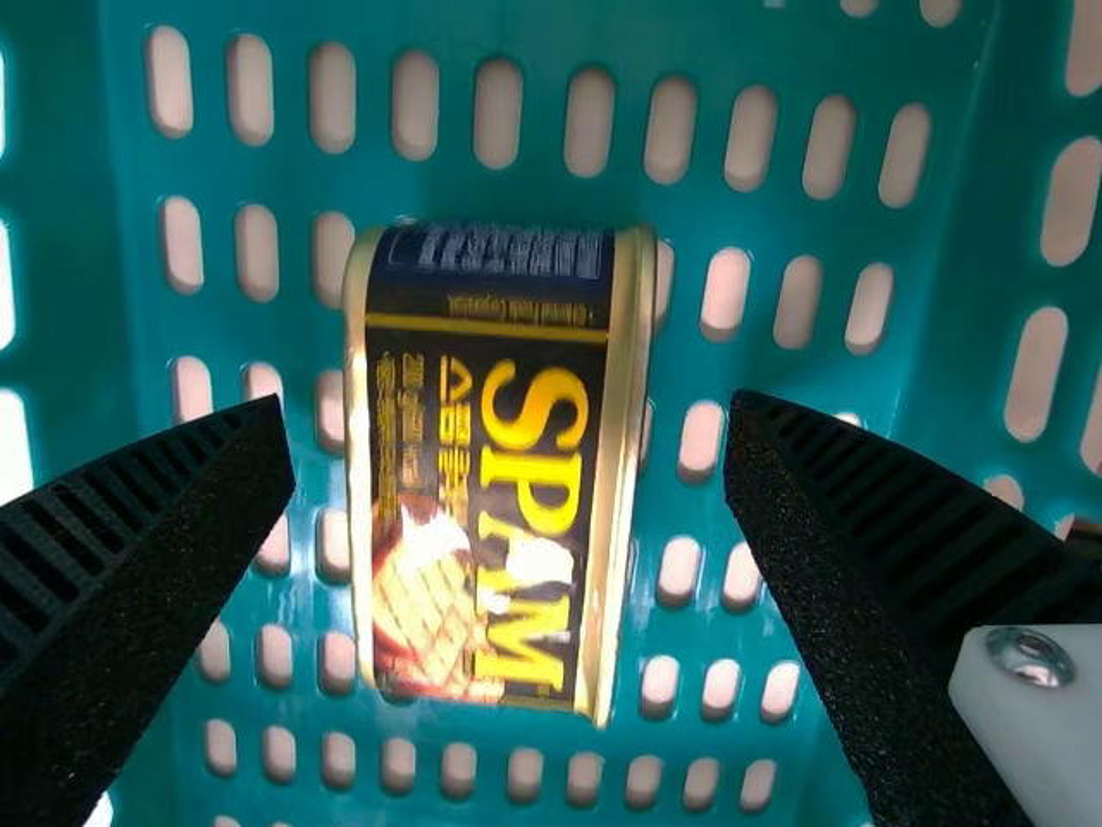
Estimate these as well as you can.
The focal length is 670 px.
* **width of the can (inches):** 2.0
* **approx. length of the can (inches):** 3.6
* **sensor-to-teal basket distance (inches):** 6.3
